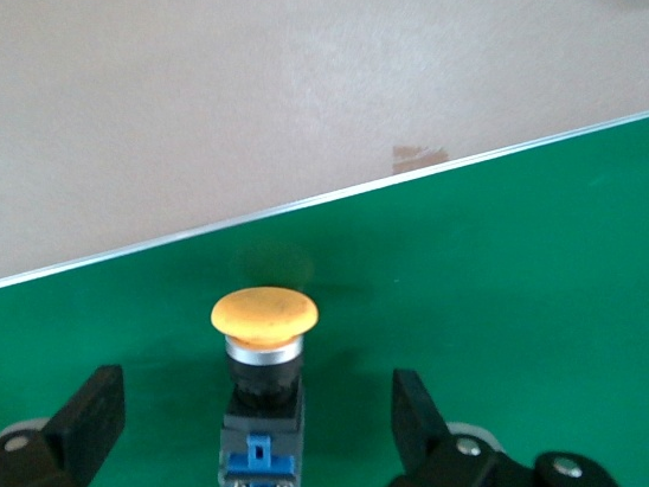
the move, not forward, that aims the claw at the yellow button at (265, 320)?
For the TCP to aim directly at the yellow button at (265, 320), the required in-plane correction is 0.2 centimeters to the right and 2.3 centimeters up.
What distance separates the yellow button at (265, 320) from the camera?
The scene depth at the yellow button at (265, 320) is 15.9 centimeters.
